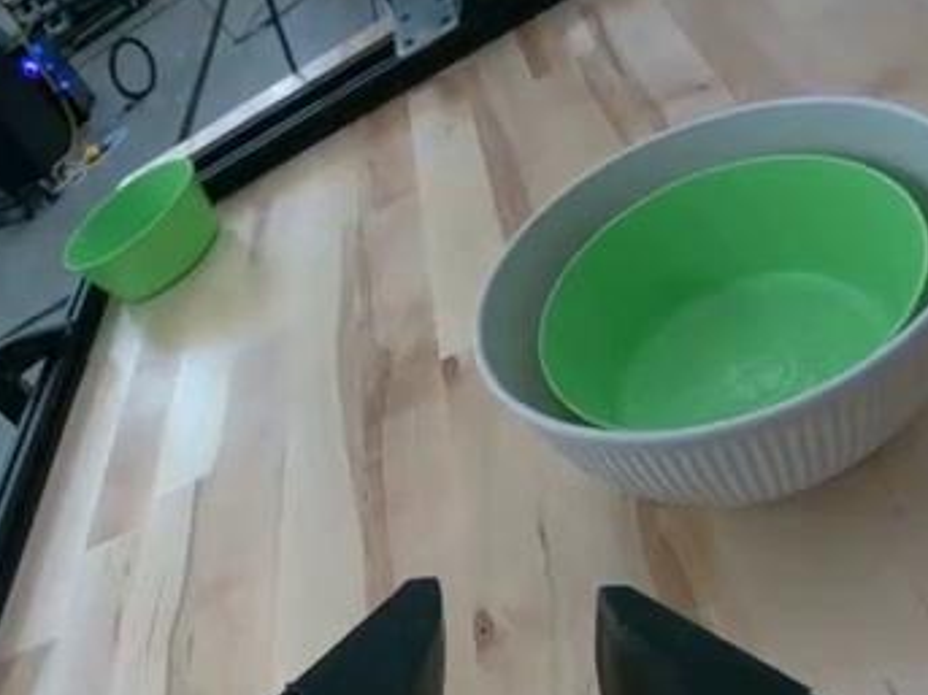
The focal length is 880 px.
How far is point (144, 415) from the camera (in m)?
0.548
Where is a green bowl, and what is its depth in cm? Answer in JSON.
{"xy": [737, 288], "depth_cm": 32.4}
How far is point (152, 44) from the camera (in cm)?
399.4
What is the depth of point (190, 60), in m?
3.651
